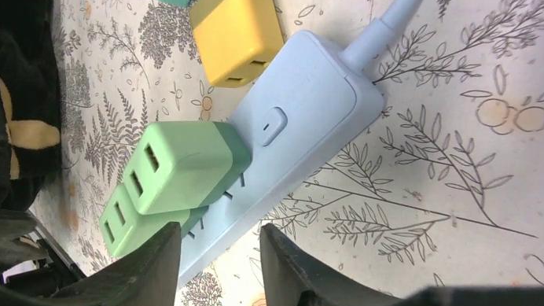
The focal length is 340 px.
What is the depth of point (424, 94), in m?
0.130
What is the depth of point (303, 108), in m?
0.137
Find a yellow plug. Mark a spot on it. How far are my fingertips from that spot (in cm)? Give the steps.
Where the fingertips would meet: pixel (219, 231), depth ≈ 14.9 cm
Yellow plug: pixel (238, 36), depth ≈ 16.1 cm
Ahead = object depth - fingertip depth = 16.1 - 14.9 = 1.2 cm
Right of the fingertips ≈ 0.9 cm
Down from the fingertips ≈ -9.1 cm
Total distance = √(ahead² + right² + down²) = √(1.2² + 0.9² + (-9.1)²) = 9.2 cm
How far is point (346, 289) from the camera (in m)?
0.077
